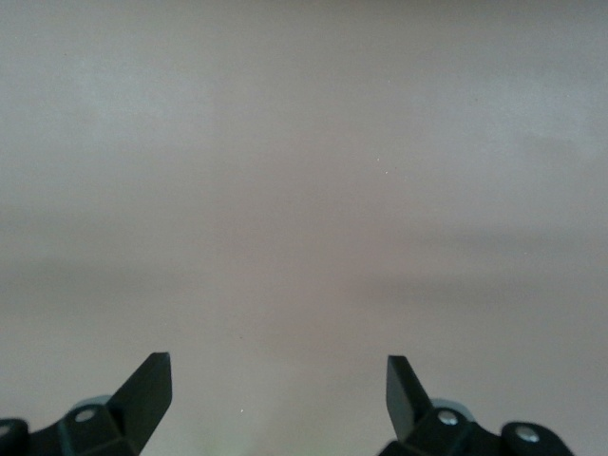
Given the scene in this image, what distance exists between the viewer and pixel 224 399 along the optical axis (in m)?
0.639

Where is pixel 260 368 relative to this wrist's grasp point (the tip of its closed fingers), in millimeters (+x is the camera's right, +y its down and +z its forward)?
(-67, 177, 462)

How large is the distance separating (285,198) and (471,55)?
0.335 metres

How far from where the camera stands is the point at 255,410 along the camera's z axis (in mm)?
644

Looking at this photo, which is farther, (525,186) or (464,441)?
(525,186)

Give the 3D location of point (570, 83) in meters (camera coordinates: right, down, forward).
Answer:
(0.379, -0.210, 0.522)

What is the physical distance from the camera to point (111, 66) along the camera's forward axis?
0.524 meters

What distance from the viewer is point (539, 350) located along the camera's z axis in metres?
0.611

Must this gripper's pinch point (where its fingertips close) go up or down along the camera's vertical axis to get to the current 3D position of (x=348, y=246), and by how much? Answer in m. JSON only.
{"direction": "up", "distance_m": 0.033}

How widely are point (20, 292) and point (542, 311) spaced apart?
859 millimetres

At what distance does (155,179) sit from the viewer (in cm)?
55.8

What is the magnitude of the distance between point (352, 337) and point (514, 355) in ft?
0.902

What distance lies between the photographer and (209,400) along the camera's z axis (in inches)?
25.20

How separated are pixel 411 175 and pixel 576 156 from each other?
0.246 m

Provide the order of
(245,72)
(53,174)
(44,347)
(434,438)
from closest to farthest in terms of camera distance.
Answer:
(434,438)
(245,72)
(53,174)
(44,347)

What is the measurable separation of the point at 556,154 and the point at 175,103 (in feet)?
1.867

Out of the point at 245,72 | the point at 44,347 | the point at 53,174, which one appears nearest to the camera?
the point at 245,72

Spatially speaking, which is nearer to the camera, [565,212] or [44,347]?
[565,212]

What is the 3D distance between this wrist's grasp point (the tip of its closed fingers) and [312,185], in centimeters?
41.4

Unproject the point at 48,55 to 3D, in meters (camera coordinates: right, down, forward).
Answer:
(-0.368, -0.249, 0.521)

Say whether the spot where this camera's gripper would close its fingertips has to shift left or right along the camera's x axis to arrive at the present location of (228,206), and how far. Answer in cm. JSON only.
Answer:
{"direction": "left", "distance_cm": 10.9}

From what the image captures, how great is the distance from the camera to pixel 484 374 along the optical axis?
0.621 m

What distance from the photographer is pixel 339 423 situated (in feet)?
2.121

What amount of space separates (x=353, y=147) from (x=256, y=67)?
7.08 inches

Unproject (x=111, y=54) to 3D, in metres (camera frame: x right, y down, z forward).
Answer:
(-0.278, -0.250, 0.520)

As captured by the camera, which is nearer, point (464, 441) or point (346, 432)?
point (464, 441)

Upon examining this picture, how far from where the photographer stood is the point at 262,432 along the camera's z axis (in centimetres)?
65.3
